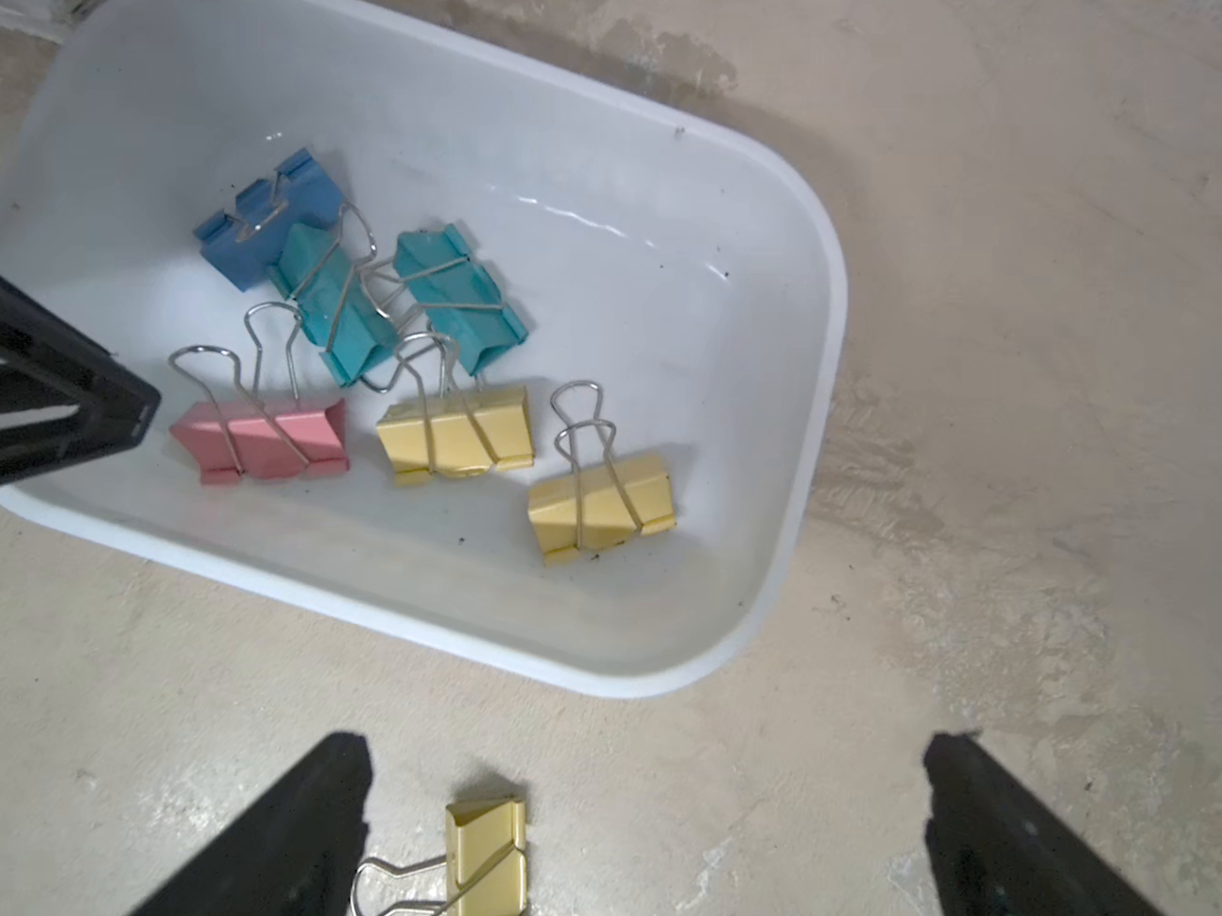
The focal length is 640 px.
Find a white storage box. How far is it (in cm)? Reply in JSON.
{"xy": [635, 286], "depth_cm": 26.1}
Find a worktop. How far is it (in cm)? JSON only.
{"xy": [1126, 443], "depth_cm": 27.2}
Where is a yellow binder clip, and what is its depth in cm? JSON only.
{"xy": [486, 883], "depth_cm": 21.4}
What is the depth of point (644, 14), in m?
0.282
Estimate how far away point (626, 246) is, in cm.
26.3
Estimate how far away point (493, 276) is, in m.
0.258
